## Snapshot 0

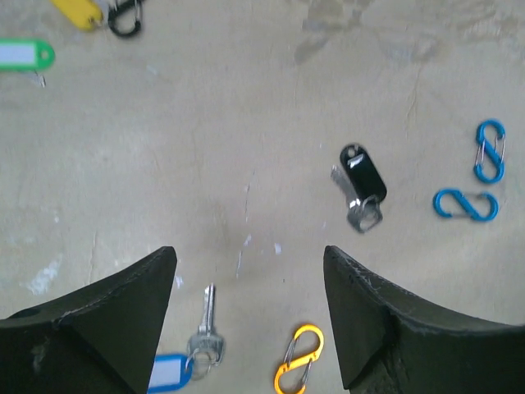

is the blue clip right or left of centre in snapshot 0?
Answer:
right
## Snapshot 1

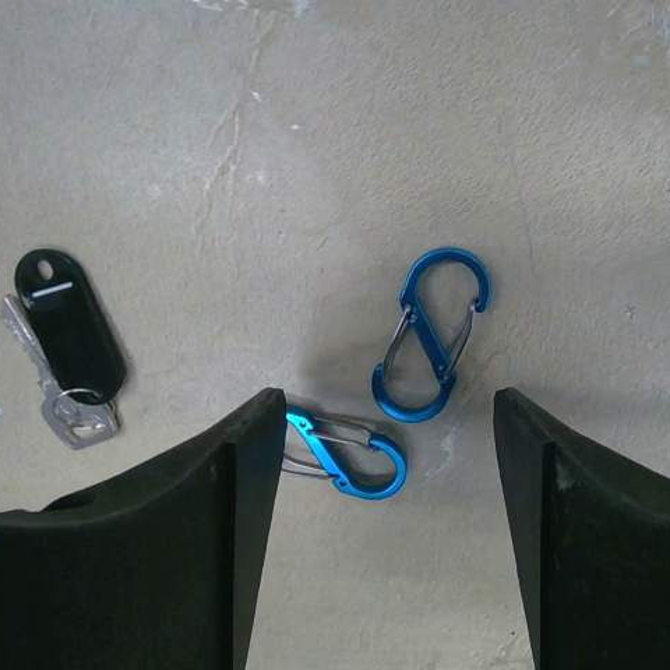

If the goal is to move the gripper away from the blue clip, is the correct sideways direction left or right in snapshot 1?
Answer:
left
